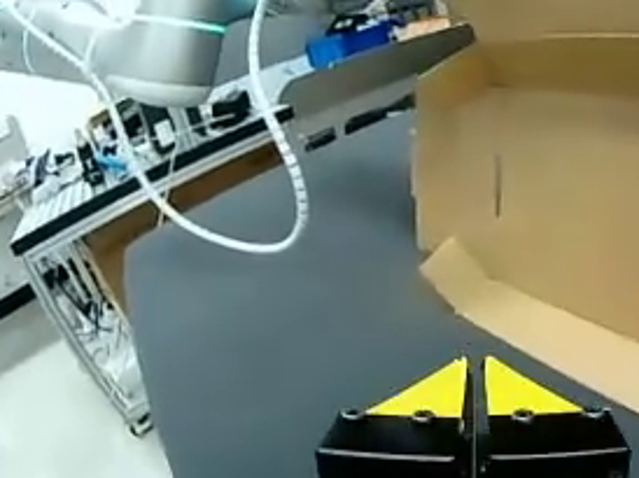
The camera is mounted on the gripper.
Prompt: Which is closest to the camera between the point at [350, 19] and the point at [269, 64]?
Response: the point at [350, 19]

Prompt: How far does the point at [208, 318] lie from the point of view of this shot? Roughly is fine.
Response: about 0.4 m

Prompt: Going by depth from the camera, is the point at [313, 47] the nearer one relative to the point at [134, 229]? Reply YES or NO.
Response: NO

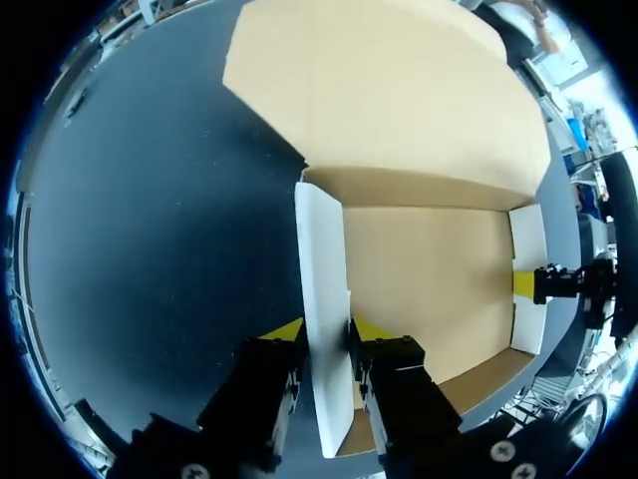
Prompt: Which is closest to the camera between the point at [479, 272] and the point at [163, 264]?
Response: the point at [163, 264]

Prompt: How far does the point at [193, 272] lie from the point of view of this shot? Roughly is fine.
Response: about 0.1 m

Prompt: Going by depth from the camera, is the point at [474, 295] the nearer one relative to the point at [160, 267]? Reply YES or NO.
Response: NO

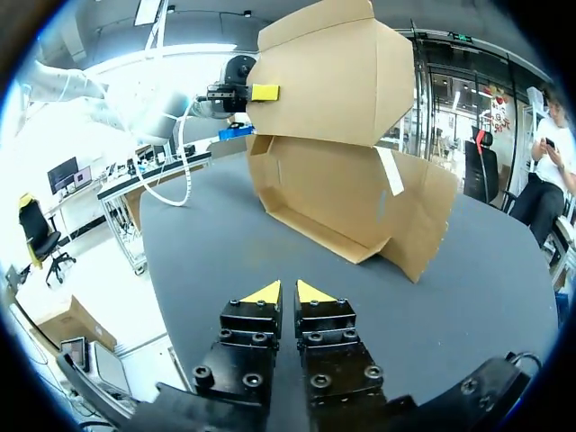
Prompt: Which is closest to the camera between the point at [140, 159] and the point at [438, 292]?
Response: the point at [438, 292]

Prompt: How far does the point at [146, 177] lie from the point of view of this shot? Roughly is fine.
Response: about 1.0 m

Prompt: Going by depth from the camera, is the point at [295, 355] the nearer one relative to the point at [193, 185]? Reply YES or NO.
Response: YES

